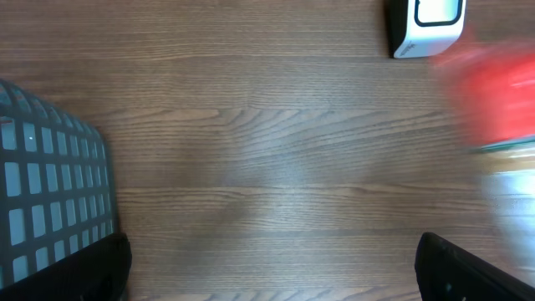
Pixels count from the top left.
> Robot self-check: advance 30 centimetres in gripper direction; still short of the white barcode scanner?
(A) No (B) Yes
(B)
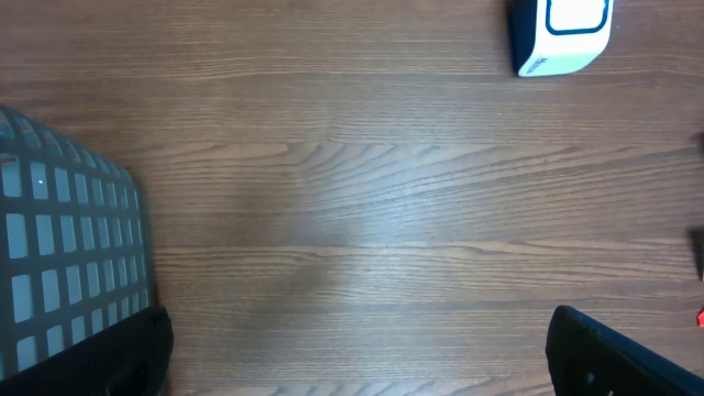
> Robot self-check: advance 20 centimetres in gripper direction; still short of the white barcode scanner?
(A) Yes (B) No
(A)
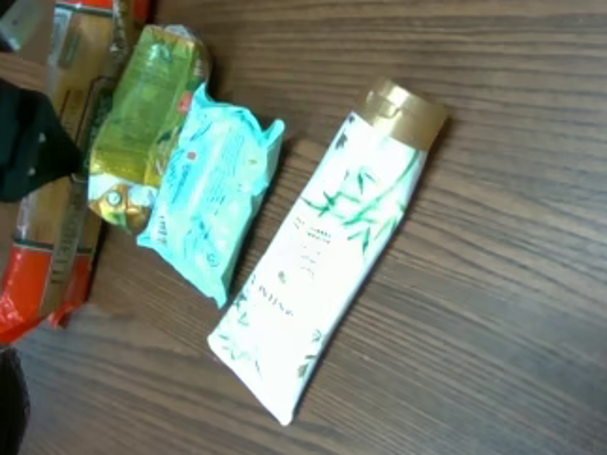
> Robot self-check: advance 46 centimetres in gripper direction; still short of the white tube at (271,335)?
(A) No (B) Yes
(A)
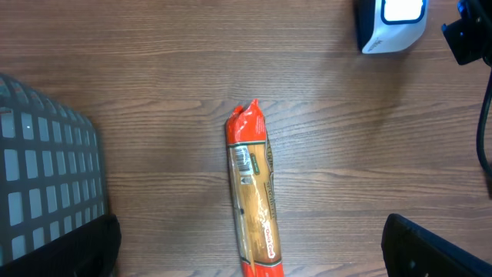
> Robot self-check: advance 17 centimetres in gripper direction; still short of the white barcode scanner?
(A) Yes (B) No
(A)
